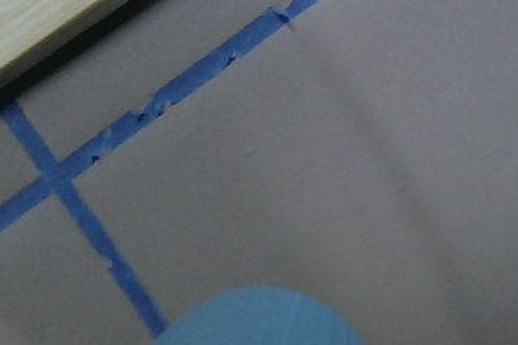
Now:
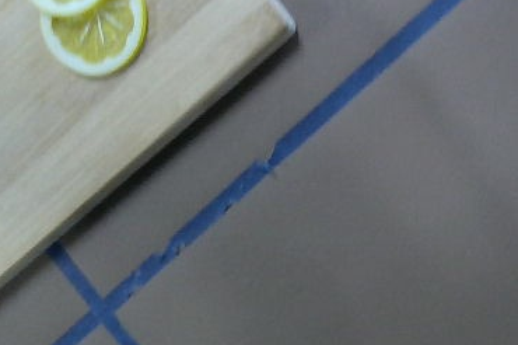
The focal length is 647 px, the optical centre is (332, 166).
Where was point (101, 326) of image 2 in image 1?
[53, 196]
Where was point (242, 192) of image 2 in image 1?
[249, 45]
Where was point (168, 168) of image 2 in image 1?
[159, 9]
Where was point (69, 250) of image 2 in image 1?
[21, 102]
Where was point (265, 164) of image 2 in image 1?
[282, 12]
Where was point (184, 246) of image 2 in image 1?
[170, 104]
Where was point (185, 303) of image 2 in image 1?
[163, 175]
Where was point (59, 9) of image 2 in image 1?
out of view
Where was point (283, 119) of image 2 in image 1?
out of view
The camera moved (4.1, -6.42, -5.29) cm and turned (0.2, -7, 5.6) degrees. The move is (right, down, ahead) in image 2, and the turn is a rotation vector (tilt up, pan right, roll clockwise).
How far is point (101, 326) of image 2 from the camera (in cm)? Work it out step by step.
In image 1: (53, 196)
Lens distortion: small
Without the rotation = (53, 196) rotated by (-0.2, 7, -5.6) degrees = (146, 219)
Parallax in y = 219 − 326 = -107 px
Pixels from centre = 219 − 166 = 53 px
Depth = (focal length × move down − pixels from centre × move ahead) ÷ parallax = (647 × (-6.42) − 53 × (-5.29)) ÷ (-107) = (-4153.74 − (-280.37)) ÷ (-107) = -3873.37 ÷ (-107) = 36.2 cm
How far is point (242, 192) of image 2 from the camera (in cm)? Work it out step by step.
In image 1: (249, 45)
Lens distortion: small
Without the rotation = (249, 45) rotated by (-0.2, 7, -5.6) degrees = (317, 53)
Parallax in y = 53 − 192 = -139 px
Pixels from centre = 53 − 166 = -113 px
Depth = (focal length × move down − pixels from centre × move ahead) ÷ parallax = (647 × (-6.42) − (-113) × (-5.29)) ÷ (-139) = (-4153.74 − 597.77) ÷ (-139) = -4751.51 ÷ (-139) = 34.2 cm
